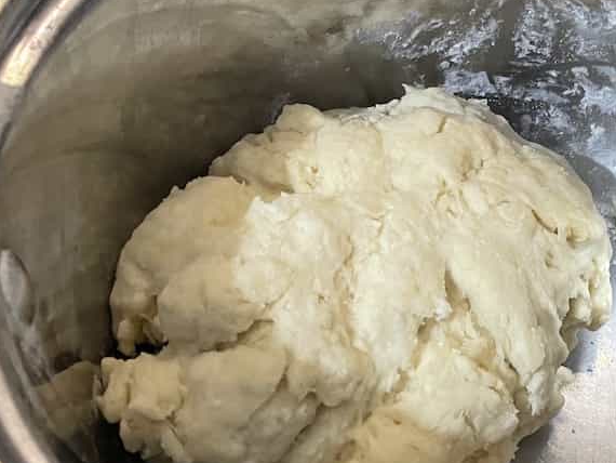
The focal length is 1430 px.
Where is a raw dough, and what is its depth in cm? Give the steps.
Pixel: (355, 321)
Endpoints: (132, 450), (584, 185)
Size in pixels = √((584 − 132)² + (450 − 185)²) = 524 px
Real size ≈ 11.3 cm
Distance = focal length × real size ÷ size in pixels = 1430 × 11.3 ÷ 524 = 30.8 cm
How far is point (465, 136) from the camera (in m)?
0.327
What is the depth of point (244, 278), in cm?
29.7
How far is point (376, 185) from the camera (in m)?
0.317
